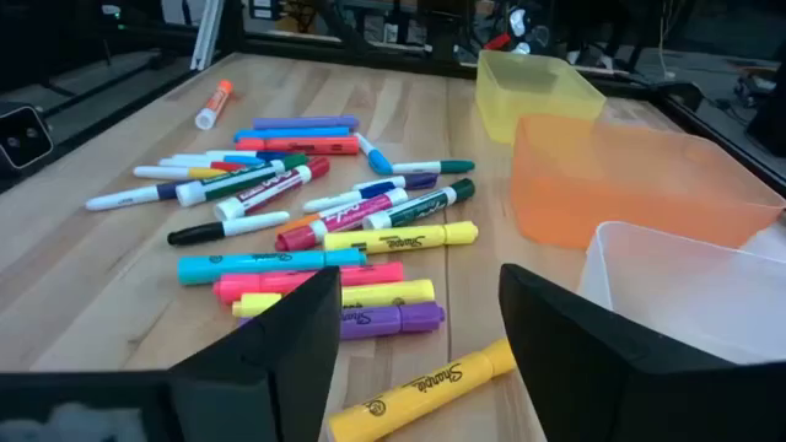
Horizontally in the frame, is the hand to the right or left of the cap @ (459,231)?
a) left
b) right

a

Determine if the yellow marker @ (375,418) sits right or left of the orange bin @ (658,197) in the picture.
a) right
b) left

b

If the orange bin @ (658,197) were pushed to the yellow marker @ (375,418), would it move closer to the viewer or farther from the viewer?
a) farther
b) closer

b

To drag the orange bin @ (658,197) across to the yellow marker @ (375,418), does it go up or down in the image?
a) down
b) up

a

